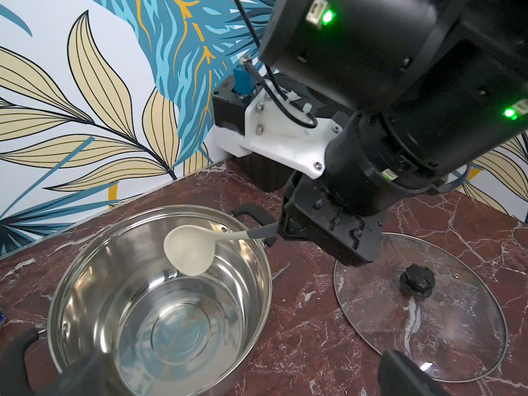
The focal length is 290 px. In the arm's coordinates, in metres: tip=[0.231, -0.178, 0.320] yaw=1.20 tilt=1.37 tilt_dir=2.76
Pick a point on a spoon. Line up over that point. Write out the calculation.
Spoon: at (188, 251)
Spot straight below the gripper: below the picture
Error right in the picture ≈ -0.073 m
Error up in the picture ≈ 0.246 m
Picture right, in the arm's axes = (cos(yaw), sin(yaw)) = (cos(1.20), sin(1.20)) = (0.362, 0.932)
Picture up, in the arm's axes = (-sin(yaw), cos(yaw)) = (-0.932, 0.362)
Move = error right × picture right + error up × picture up = -0.073 × (0.362, 0.932) + 0.246 × (-0.932, 0.362) = (-0.256, 0.021) m
Goal = tip + move = (0.231, -0.178) + (-0.256, 0.021) = (-0.025, -0.157) m
Distance to move = √((-0.256)² + 0.021²) = 0.257 m
Lined up before moving (within 0.02 m)? 0.257 ≥ 0.02, so no
